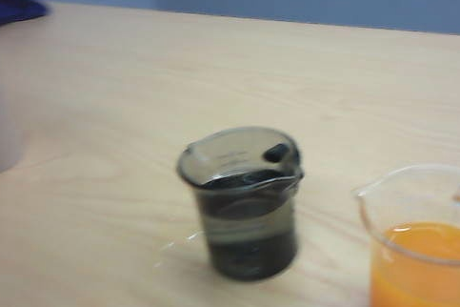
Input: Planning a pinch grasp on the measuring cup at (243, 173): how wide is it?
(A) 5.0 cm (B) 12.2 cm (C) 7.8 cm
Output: (A) 5.0 cm
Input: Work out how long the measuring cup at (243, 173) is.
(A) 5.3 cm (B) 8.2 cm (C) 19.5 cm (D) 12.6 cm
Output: (B) 8.2 cm
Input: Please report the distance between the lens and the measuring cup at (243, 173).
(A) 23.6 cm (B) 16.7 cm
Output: (A) 23.6 cm
